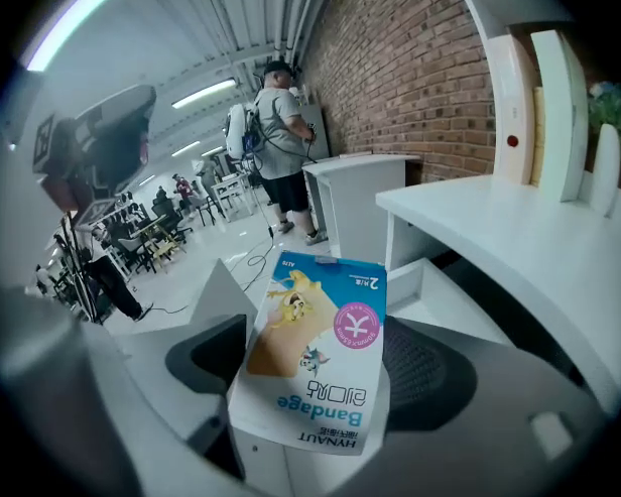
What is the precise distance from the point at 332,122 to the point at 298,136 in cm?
102.6

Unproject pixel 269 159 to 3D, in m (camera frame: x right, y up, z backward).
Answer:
(-0.315, 0.678, -1.053)

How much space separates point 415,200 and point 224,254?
2.229 meters

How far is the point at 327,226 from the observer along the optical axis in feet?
4.132

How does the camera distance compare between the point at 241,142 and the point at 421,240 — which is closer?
the point at 421,240

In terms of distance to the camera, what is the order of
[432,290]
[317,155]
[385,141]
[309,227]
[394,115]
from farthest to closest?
[317,155] → [309,227] → [385,141] → [394,115] → [432,290]

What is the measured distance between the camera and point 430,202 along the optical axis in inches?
5.52

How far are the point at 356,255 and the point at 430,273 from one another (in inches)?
30.44

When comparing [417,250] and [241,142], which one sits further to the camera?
[241,142]

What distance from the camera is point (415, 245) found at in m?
0.227

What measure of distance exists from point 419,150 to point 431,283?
2.918ft

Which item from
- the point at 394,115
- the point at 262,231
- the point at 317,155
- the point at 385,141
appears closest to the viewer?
the point at 394,115

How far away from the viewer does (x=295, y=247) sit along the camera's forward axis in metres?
1.646

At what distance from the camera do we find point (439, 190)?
0.167m

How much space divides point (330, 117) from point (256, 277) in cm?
214.3

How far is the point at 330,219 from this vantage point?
120.0cm

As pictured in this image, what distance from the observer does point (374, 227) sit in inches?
35.18

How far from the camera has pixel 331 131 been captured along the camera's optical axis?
5.816 feet

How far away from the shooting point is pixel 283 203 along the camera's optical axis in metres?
1.306

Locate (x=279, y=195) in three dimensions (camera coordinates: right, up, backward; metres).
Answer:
(-0.267, 0.461, -1.264)

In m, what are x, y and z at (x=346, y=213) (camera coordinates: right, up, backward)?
(0.197, 0.195, -0.814)

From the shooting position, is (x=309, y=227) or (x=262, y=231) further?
(x=262, y=231)

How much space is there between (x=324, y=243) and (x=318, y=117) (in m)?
1.754
